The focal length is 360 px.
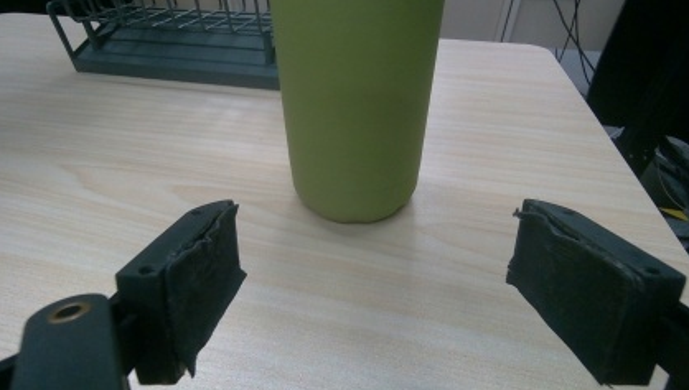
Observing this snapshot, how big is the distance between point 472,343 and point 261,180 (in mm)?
146

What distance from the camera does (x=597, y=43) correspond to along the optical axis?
4.448 feet

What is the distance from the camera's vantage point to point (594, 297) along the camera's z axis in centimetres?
7.0

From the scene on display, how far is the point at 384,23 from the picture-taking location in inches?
5.06

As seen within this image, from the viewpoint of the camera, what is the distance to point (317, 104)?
0.151 meters

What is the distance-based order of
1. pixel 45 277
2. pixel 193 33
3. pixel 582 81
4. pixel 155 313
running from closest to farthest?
pixel 155 313 → pixel 45 277 → pixel 193 33 → pixel 582 81

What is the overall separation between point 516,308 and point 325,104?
0.119m

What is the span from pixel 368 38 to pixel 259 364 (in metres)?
0.128

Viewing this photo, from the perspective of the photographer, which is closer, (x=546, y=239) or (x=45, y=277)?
(x=546, y=239)

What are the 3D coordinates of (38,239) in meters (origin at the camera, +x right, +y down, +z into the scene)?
(-0.157, 0.023, 0.182)

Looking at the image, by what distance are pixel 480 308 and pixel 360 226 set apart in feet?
0.232

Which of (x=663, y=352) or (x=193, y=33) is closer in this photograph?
(x=663, y=352)

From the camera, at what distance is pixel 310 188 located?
18.4cm

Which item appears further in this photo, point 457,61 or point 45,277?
point 457,61

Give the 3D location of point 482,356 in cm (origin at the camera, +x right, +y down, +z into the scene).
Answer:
(5.3, 6.2, 13.8)

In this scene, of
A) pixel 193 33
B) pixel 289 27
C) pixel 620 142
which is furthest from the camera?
pixel 620 142

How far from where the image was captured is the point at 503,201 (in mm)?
208

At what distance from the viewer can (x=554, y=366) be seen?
135 mm

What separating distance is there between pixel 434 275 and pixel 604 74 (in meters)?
1.356

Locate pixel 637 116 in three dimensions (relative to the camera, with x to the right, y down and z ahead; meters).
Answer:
(0.948, -0.257, 1.157)

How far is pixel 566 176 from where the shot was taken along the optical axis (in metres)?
0.227

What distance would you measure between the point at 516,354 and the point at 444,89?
249 mm

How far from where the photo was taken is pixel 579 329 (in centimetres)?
7.4
